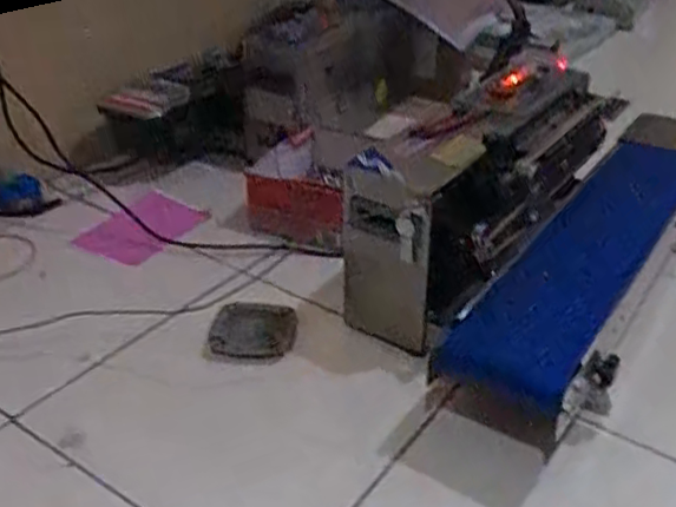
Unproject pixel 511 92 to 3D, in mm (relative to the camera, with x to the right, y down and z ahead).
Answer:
(276, -256, 1166)

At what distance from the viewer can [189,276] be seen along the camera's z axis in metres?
1.226

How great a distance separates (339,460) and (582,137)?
63.6cm

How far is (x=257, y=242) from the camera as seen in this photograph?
1287 millimetres

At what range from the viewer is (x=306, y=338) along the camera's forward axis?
3.898 ft

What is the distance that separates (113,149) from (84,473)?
75.1 centimetres

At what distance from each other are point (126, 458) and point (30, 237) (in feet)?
1.482

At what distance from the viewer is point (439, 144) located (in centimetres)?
103.0

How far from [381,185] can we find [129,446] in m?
0.494

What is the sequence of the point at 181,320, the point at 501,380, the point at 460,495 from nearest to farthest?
the point at 460,495, the point at 501,380, the point at 181,320

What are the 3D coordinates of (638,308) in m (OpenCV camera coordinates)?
(0.442, 0.081, 1.069)

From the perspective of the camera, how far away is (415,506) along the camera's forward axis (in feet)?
2.590

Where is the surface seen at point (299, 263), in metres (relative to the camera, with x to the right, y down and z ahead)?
(-0.063, 0.016, 1.209)

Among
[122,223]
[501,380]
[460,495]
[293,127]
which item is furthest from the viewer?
[293,127]

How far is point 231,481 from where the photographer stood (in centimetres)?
105.7

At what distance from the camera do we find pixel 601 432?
871mm

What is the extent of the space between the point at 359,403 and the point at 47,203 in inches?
30.46

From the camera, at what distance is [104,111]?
1355 mm

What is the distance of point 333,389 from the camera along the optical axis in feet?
3.398

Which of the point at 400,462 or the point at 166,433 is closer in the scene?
the point at 400,462

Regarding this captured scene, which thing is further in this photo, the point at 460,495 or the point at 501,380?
the point at 501,380

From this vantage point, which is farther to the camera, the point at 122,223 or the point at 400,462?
the point at 122,223

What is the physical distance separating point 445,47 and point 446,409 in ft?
5.503
